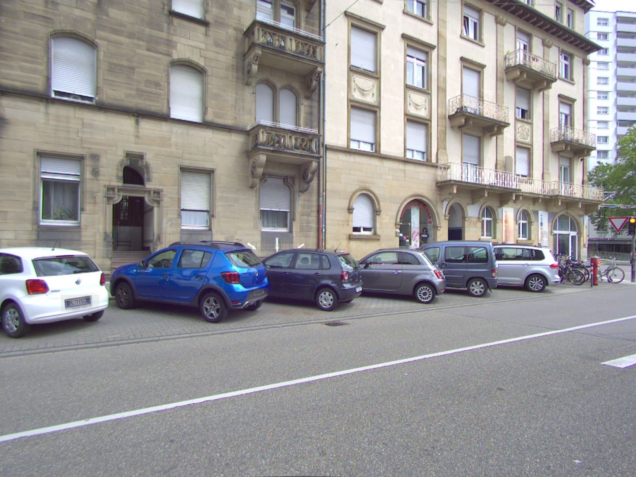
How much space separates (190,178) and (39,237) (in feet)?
16.4

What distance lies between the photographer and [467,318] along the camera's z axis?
8.91 m

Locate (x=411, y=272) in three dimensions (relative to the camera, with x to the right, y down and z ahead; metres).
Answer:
(2.73, 0.96, 11.60)

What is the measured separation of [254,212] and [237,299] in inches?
291

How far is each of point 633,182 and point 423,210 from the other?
59.7 metres

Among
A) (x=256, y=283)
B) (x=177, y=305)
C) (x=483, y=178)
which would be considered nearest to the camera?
(x=256, y=283)

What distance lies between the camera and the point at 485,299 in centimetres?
1227

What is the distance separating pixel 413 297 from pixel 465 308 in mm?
1681

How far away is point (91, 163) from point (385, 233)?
12.6 meters

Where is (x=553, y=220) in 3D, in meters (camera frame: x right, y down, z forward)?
(16.14, -1.17, 27.64)

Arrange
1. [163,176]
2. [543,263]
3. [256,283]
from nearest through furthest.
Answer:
[256,283]
[163,176]
[543,263]

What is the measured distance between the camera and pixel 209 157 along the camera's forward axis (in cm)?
1417

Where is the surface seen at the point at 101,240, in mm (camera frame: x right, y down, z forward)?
(-6936, 72, 12258)

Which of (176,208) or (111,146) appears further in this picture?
(176,208)

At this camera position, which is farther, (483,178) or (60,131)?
(483,178)

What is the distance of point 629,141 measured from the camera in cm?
6861

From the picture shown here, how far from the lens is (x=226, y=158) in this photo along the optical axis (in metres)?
14.6

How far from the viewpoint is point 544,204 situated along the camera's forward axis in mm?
26385

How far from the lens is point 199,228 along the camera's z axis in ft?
46.0

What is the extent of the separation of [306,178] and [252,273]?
7922mm

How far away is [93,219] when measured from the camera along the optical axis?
12.1 m

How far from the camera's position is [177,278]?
27.4 feet

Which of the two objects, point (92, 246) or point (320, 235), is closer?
point (92, 246)
